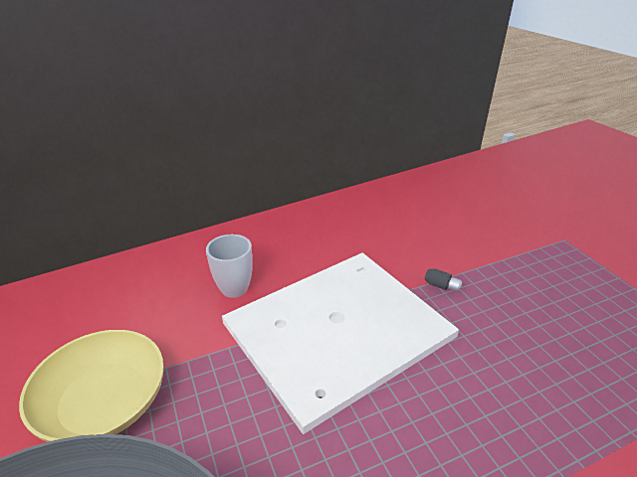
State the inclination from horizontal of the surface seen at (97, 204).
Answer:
About 90°
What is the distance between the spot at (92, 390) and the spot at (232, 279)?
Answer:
About 16 centimetres
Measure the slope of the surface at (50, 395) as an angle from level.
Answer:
About 40°
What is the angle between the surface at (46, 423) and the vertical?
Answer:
About 48°
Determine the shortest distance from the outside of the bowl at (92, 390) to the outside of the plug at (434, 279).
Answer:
About 29 centimetres
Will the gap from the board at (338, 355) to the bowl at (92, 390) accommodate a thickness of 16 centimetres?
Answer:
No
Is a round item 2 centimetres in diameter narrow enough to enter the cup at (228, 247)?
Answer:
Yes
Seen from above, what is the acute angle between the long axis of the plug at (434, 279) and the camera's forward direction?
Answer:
About 59°
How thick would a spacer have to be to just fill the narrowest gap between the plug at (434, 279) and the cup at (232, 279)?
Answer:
About 20 centimetres
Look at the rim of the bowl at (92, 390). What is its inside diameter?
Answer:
About 11 centimetres
